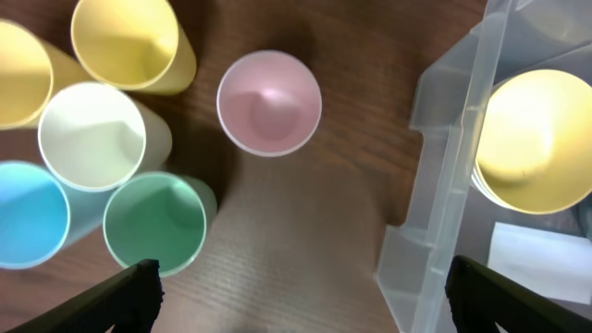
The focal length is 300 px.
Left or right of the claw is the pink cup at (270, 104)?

left

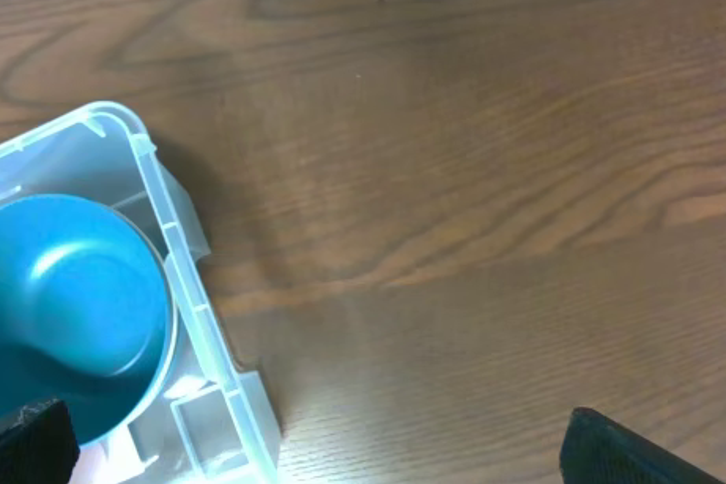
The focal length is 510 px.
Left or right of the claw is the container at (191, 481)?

left

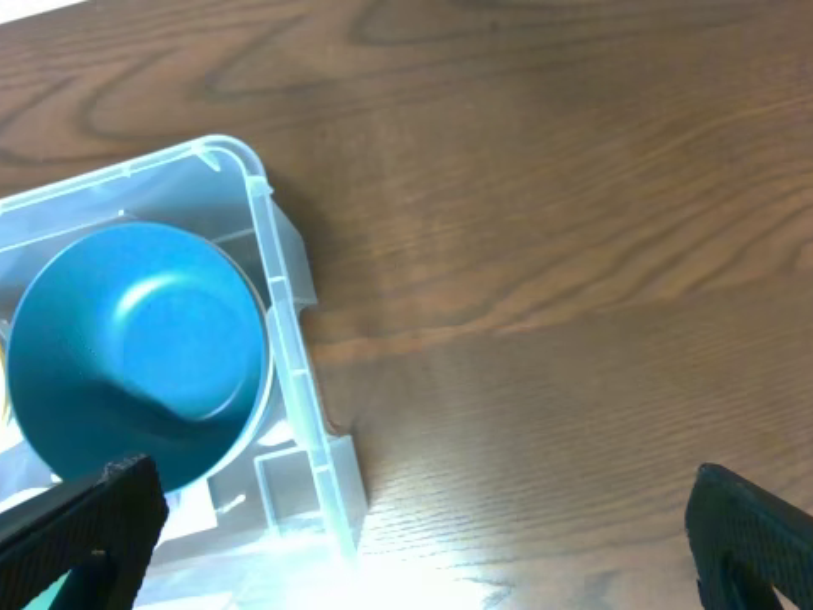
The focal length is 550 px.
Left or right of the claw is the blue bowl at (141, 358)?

left

